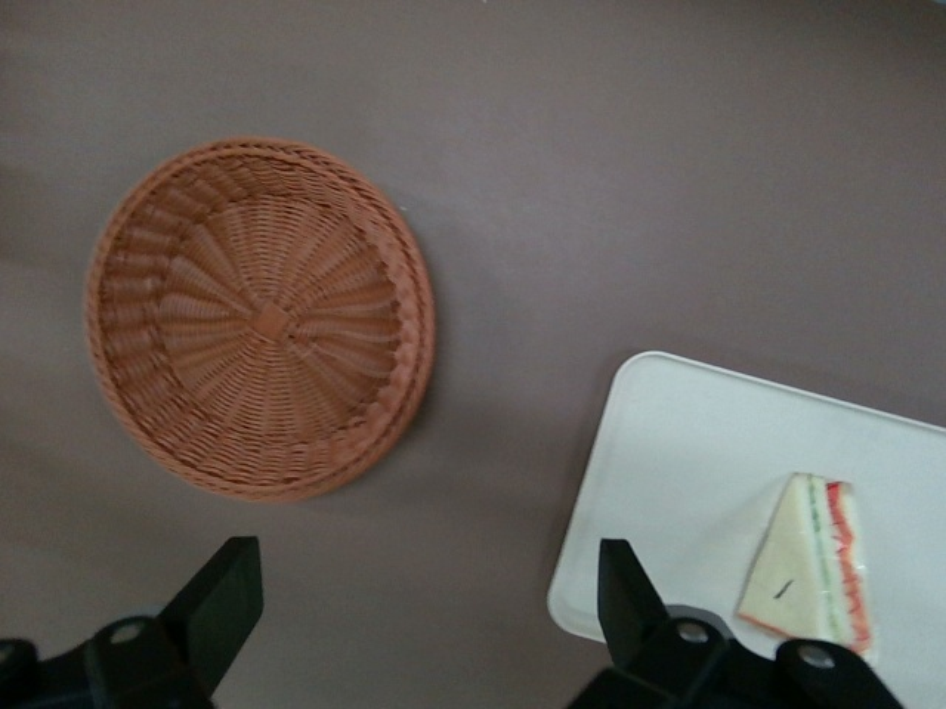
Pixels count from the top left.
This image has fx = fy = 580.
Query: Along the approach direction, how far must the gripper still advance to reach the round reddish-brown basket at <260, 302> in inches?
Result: 13.7 inches.
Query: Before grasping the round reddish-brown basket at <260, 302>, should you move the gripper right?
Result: Nope.
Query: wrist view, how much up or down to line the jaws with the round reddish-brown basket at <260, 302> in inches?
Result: Up: 1.9 inches.
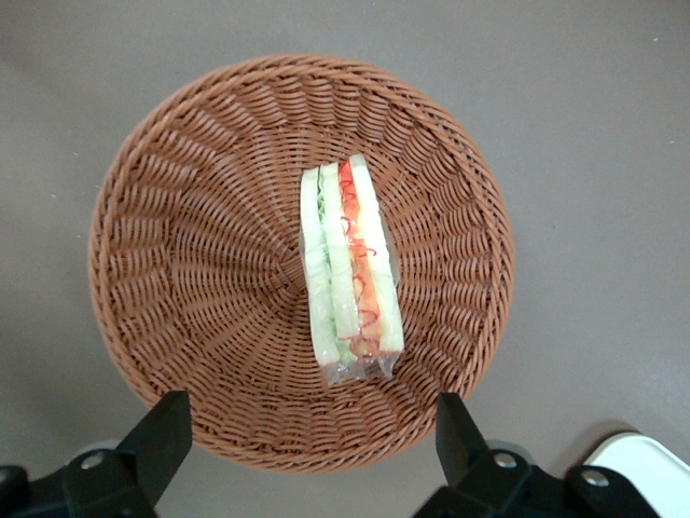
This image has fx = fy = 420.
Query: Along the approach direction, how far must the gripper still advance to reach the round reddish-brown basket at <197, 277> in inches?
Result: 6.7 inches.
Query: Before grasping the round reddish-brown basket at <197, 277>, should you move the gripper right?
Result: Nope.
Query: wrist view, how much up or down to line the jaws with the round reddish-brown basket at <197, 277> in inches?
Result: Up: 0.6 inches.
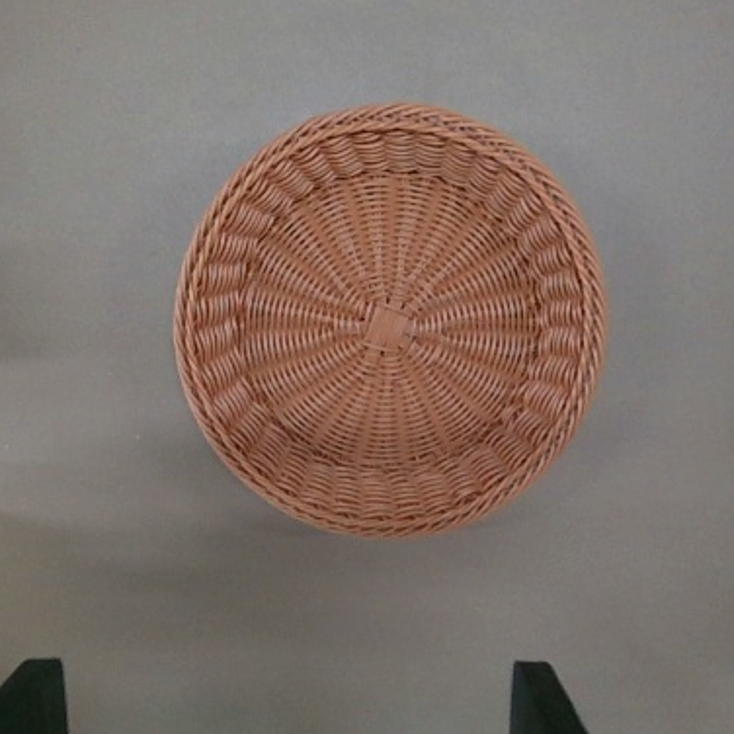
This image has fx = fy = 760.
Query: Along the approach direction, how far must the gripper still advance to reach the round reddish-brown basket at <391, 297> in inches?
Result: 16.0 inches.
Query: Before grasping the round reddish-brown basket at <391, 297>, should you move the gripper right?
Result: Yep.
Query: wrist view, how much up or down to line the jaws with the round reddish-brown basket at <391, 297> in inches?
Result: Up: 3.2 inches.
